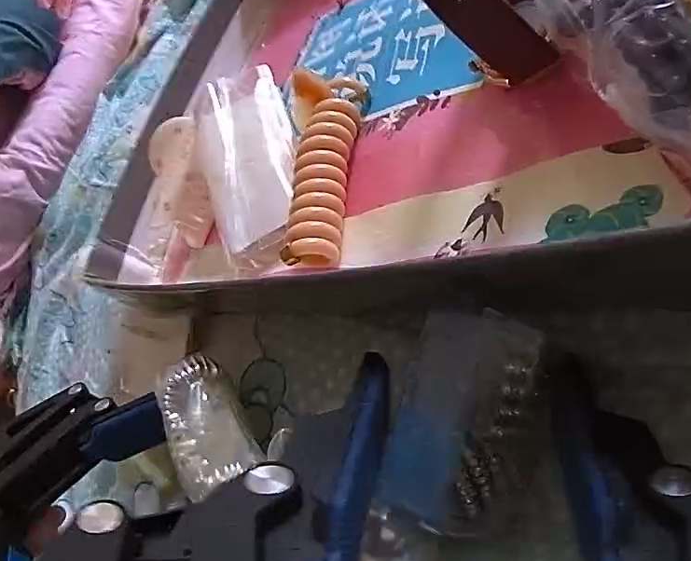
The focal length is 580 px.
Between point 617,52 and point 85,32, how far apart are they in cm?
76.1

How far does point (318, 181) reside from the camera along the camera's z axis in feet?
0.581

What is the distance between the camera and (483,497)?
103mm

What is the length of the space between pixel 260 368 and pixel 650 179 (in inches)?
5.45

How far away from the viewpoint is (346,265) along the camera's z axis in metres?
0.176

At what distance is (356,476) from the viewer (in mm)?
89

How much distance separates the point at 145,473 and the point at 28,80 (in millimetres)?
602

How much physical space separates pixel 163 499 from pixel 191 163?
0.465 feet

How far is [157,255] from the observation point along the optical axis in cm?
29.3

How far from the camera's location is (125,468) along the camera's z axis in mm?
247

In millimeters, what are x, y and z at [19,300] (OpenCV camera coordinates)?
(-399, 32, 612)

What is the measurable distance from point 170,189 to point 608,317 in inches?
7.82

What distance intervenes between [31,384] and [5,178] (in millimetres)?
258

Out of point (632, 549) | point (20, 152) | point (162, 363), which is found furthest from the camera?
point (20, 152)

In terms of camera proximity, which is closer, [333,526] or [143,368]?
[333,526]

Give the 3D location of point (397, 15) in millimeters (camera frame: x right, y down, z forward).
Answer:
(18, -105, 210)

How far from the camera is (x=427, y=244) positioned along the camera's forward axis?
153 millimetres

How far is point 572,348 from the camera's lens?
0.370 feet

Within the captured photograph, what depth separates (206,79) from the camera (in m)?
0.317

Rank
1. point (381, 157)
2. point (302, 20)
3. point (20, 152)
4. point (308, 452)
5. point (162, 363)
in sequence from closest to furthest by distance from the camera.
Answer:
point (308, 452), point (381, 157), point (162, 363), point (302, 20), point (20, 152)

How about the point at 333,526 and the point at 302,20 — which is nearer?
the point at 333,526

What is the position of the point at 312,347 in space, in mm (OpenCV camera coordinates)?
(-11, 21, 179)

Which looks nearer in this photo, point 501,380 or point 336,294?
point 501,380
